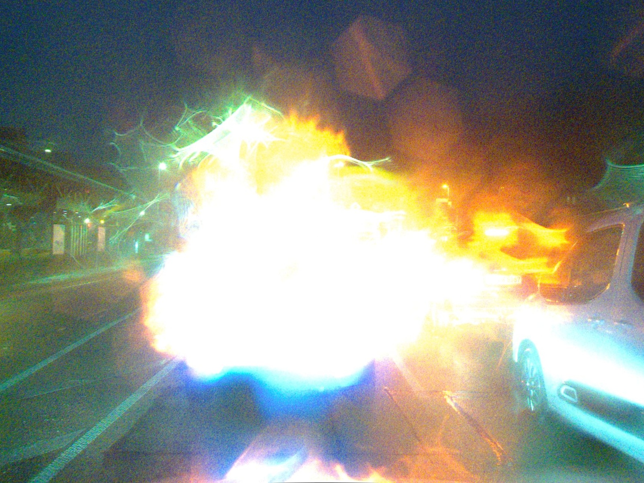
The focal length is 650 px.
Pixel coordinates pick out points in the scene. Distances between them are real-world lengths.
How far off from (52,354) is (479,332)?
6058 millimetres

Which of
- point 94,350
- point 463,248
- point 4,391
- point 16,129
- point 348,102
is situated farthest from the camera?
point 348,102

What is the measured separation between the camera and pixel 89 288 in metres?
20.3

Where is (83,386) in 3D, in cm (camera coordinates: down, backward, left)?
(144, -676, 247)

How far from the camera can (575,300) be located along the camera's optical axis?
4878 mm

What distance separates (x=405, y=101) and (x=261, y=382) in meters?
45.4

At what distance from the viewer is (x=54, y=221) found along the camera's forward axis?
101 feet

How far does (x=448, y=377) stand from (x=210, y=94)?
697 inches

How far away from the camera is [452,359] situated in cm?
860

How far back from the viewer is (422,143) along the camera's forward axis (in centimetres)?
4927

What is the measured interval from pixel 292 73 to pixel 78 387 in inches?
150

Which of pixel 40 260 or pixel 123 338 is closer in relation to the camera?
pixel 123 338

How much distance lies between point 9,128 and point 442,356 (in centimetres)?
2980

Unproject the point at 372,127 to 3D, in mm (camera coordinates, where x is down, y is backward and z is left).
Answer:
(-8286, -49458, -3868)

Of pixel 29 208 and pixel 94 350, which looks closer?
pixel 94 350

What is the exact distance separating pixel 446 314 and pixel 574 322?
16.9 ft

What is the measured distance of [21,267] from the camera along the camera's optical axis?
21.7 m

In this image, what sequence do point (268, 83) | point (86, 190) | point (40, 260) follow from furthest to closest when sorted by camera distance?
1. point (86, 190)
2. point (40, 260)
3. point (268, 83)

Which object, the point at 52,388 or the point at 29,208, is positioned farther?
the point at 29,208

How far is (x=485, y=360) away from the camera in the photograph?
8556mm

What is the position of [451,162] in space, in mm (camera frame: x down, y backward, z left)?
(-5581, -48018, -9611)

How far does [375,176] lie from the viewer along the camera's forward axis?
49997mm

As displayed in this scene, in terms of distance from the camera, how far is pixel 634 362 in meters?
3.94
